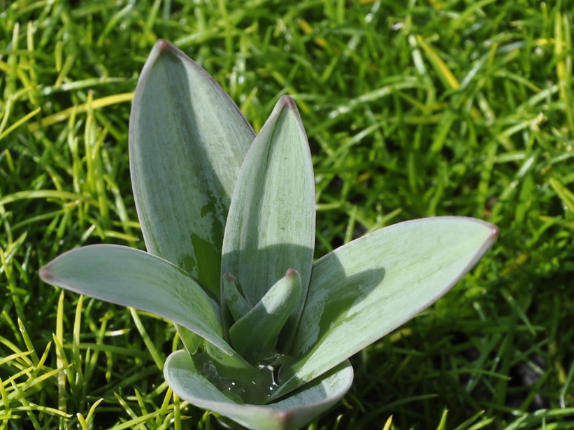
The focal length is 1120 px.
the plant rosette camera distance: 0.334 metres
